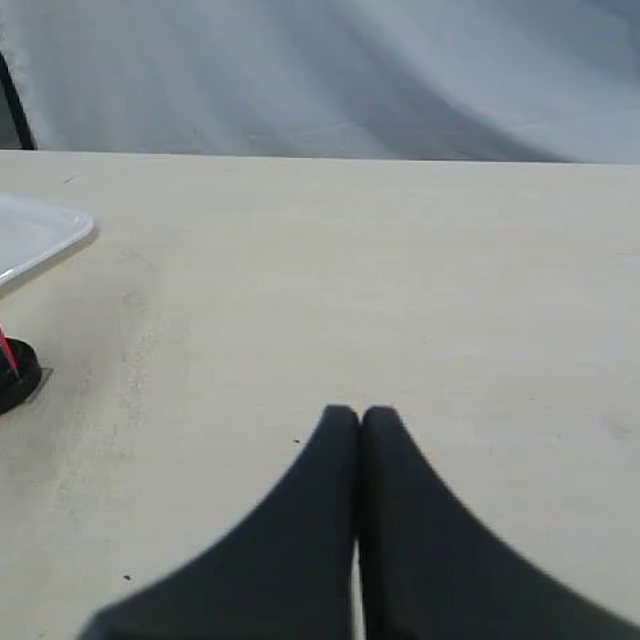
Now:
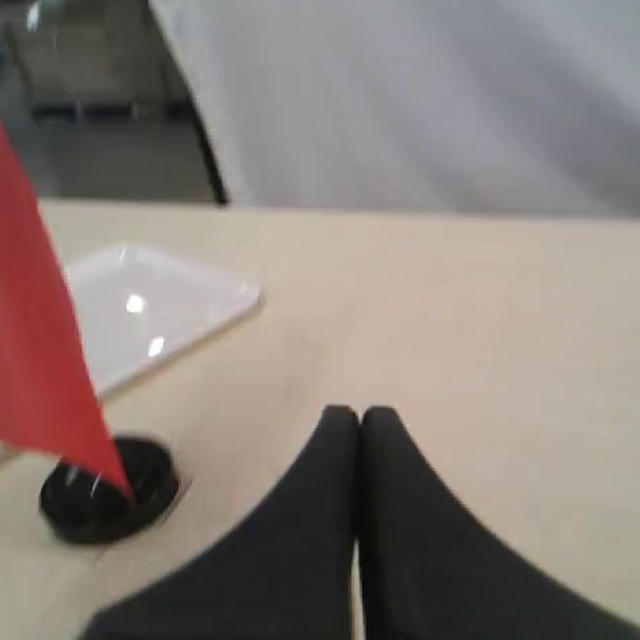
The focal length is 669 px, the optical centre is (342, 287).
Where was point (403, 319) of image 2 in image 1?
[225, 241]
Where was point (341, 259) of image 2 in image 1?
[167, 194]
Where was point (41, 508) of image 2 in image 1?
out of view
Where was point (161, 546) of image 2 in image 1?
[33, 415]
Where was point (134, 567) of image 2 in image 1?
[12, 431]
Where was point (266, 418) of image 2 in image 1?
[112, 321]
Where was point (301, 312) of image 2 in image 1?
[135, 239]
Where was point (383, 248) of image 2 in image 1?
[205, 185]
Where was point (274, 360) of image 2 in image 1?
[114, 277]
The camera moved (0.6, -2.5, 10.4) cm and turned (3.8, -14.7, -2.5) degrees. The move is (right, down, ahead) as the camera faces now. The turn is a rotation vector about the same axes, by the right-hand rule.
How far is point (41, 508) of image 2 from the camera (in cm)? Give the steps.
Same point in image 1: out of view, so can't triangulate
Depth ≈ 32.6 cm
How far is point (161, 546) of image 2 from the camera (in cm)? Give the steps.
Same point in image 1: (33, 415)
Lens distortion: small
With the camera's turn undone = (33, 415) rotated by (-3.8, 14.7, 2.5) degrees = (215, 440)
Shift in y = 440 - 546 = -106 px
Pixels from centre = 440 - 287 = 153 px
Depth = (focal length * move down - pixels from centre * move ahead) / shift = (669 * (-2.5) - 153 * 10.4) / (-106) = (-1672.5 - 1591.2) / (-106) = -3263.7 / (-106) = 30.8 cm
